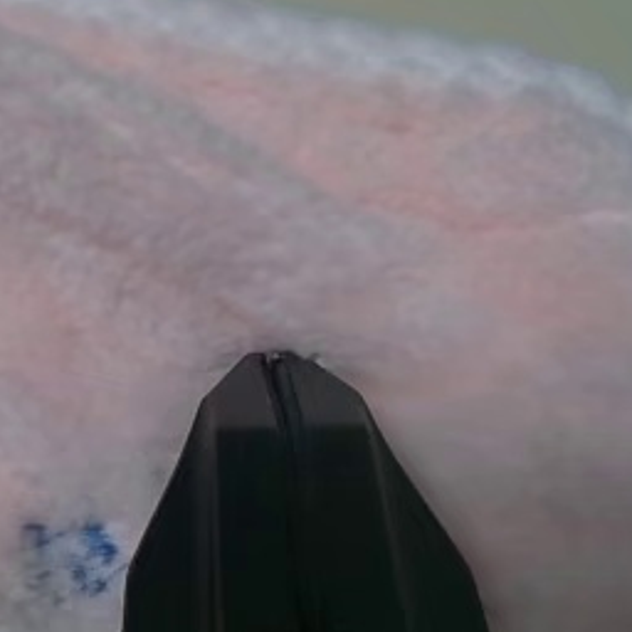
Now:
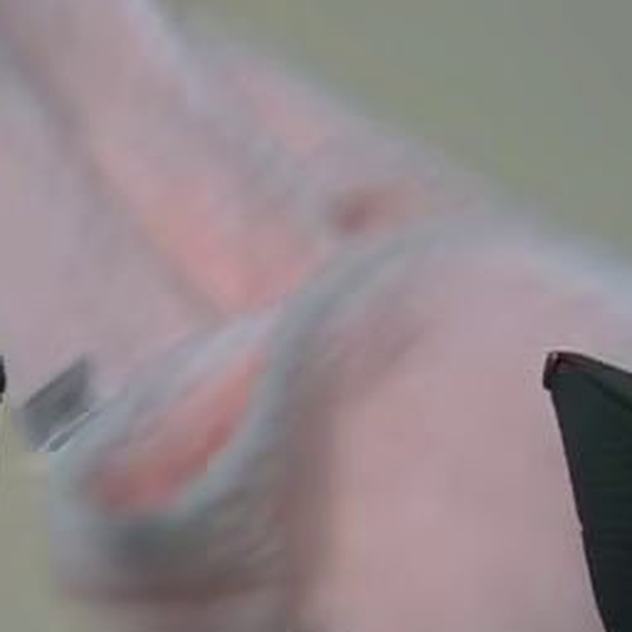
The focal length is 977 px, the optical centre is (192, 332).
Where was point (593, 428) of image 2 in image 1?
on the gripper
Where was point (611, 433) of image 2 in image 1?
on the gripper
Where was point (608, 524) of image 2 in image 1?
on the gripper
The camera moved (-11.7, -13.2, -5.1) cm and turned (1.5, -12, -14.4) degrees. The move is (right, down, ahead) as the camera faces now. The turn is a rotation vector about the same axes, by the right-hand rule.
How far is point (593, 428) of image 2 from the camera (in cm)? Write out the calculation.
Same point in image 1: it moves with the camera, so can't triangulate
Estimated depth: about 11.3 cm
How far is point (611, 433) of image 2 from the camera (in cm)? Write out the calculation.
Same point in image 1: it moves with the camera, so can't triangulate
Estimated depth: about 10.8 cm
